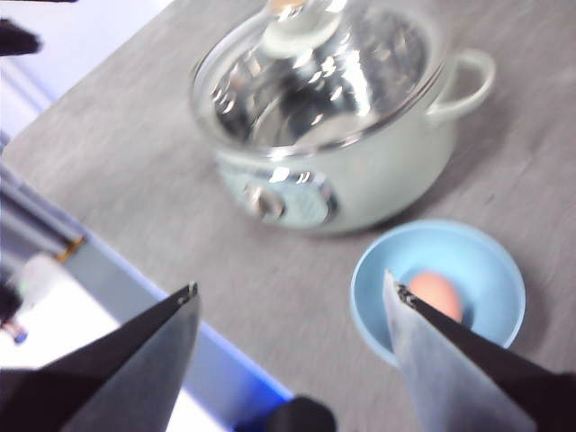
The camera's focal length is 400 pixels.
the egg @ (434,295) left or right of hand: Right
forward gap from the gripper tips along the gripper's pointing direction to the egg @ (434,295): 15.5cm
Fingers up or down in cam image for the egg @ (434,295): Down
